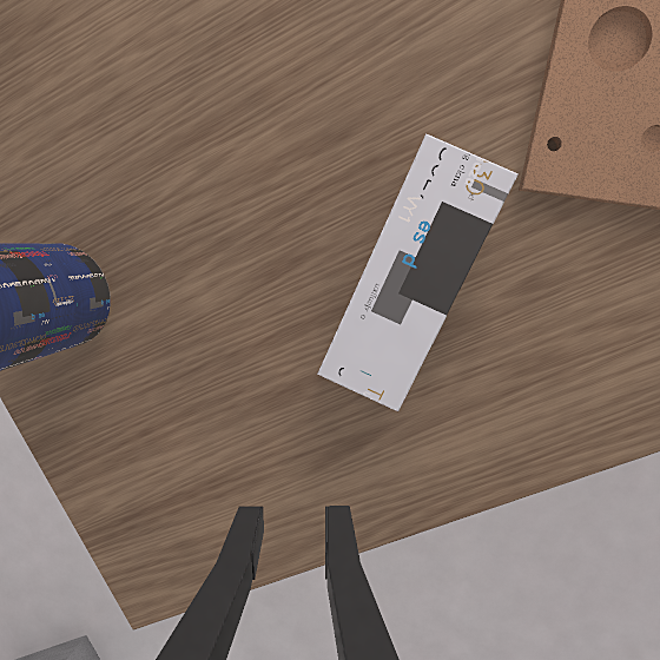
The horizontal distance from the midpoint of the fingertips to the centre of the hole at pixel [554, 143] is 7.7 inches.
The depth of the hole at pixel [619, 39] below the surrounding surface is 0.2 inches.
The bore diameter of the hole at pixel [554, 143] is 0.3 inches.
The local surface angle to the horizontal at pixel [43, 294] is 90 deg.
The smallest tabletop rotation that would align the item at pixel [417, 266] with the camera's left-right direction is 66 deg.
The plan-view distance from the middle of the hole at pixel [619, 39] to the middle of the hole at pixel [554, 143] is 2.4 inches.
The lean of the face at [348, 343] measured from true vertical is 90 deg.
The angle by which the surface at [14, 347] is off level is 90 deg.
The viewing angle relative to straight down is 13 deg.
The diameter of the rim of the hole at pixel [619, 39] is 1.3 inches.
